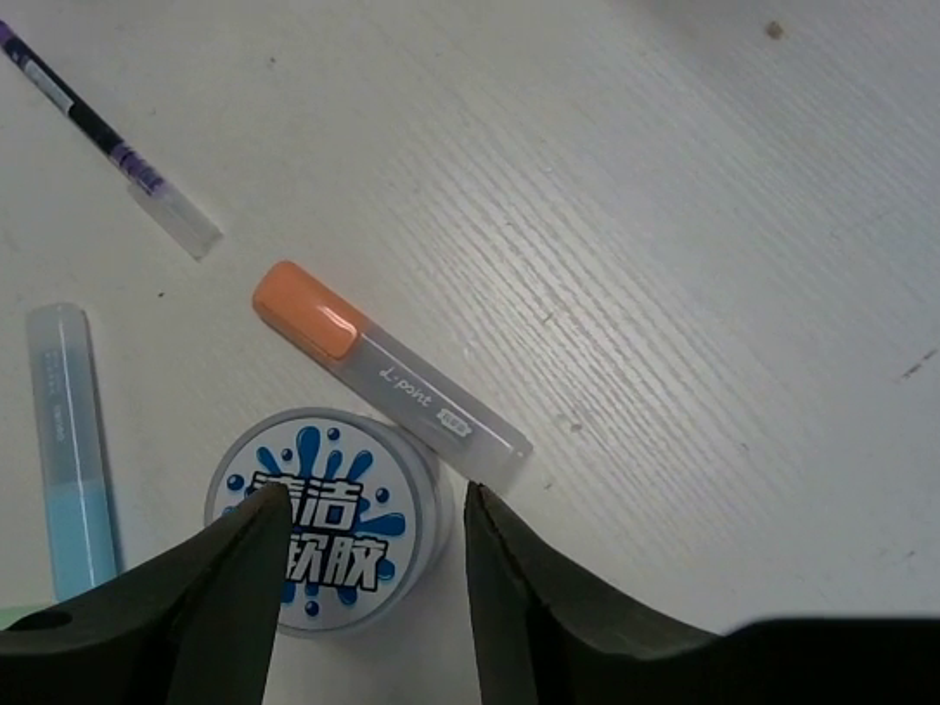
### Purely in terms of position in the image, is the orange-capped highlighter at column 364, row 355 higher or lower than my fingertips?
Higher

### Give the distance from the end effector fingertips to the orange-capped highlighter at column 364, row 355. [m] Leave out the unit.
0.103

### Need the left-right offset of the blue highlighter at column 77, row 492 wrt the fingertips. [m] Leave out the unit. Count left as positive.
+0.120

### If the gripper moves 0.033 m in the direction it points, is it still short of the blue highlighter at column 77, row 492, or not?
Yes

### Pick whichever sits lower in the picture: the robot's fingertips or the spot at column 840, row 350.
The robot's fingertips

